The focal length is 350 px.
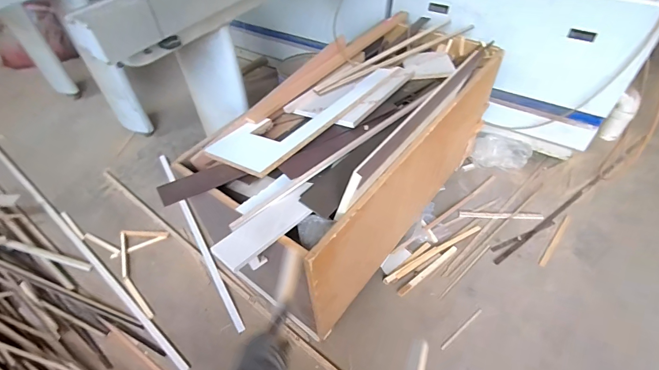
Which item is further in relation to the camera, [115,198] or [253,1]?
[115,198]

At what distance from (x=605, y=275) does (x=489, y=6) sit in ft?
4.442

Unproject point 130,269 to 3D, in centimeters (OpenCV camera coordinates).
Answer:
(-87.6, 37.3, 151.0)

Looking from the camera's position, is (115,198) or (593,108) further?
(115,198)

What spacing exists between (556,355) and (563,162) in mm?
1115

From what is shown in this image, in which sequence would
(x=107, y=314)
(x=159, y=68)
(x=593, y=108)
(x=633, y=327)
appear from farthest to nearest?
(x=159, y=68), (x=593, y=108), (x=107, y=314), (x=633, y=327)

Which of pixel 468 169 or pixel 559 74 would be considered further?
pixel 468 169

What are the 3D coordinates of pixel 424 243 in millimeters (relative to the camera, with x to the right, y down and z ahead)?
(430, 267, 1571)

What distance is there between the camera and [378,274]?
4.836 ft

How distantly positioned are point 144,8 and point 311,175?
580 millimetres

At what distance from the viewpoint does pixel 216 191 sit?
95.8 centimetres

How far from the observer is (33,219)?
169.2 cm

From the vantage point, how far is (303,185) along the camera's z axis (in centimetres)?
94.5

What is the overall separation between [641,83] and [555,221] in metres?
1.213

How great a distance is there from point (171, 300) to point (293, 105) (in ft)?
3.087

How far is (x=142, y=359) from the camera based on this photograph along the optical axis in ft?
4.136

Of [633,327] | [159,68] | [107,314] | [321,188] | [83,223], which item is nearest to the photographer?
[321,188]

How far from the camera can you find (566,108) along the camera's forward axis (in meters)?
1.616

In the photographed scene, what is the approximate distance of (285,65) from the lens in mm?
2049

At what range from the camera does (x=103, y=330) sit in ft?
4.377

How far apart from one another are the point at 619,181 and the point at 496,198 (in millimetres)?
707

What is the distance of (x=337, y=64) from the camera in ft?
4.604

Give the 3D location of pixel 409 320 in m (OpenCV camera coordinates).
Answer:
(0.319, 0.542, 1.363)
